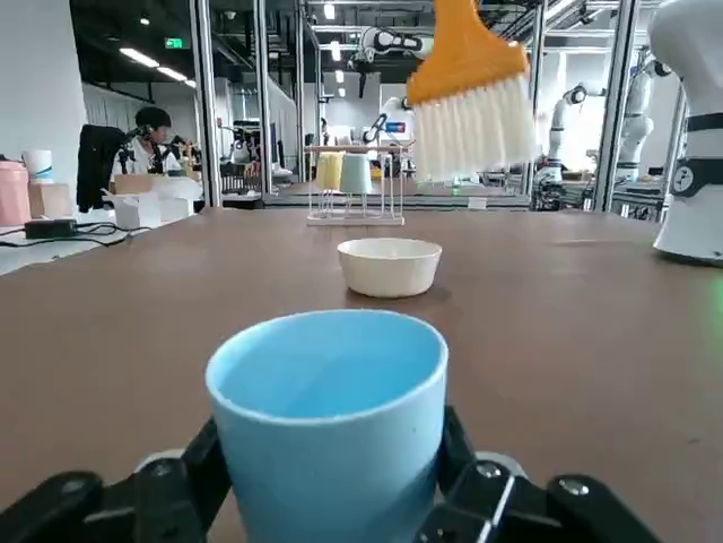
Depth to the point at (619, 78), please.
48.6in
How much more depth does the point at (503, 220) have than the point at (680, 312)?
27.3in
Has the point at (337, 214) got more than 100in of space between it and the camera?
no
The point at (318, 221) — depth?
40.4in
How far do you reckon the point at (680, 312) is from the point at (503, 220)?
28.3in
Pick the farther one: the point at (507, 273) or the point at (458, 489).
the point at (507, 273)
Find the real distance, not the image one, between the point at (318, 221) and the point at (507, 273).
21.8in
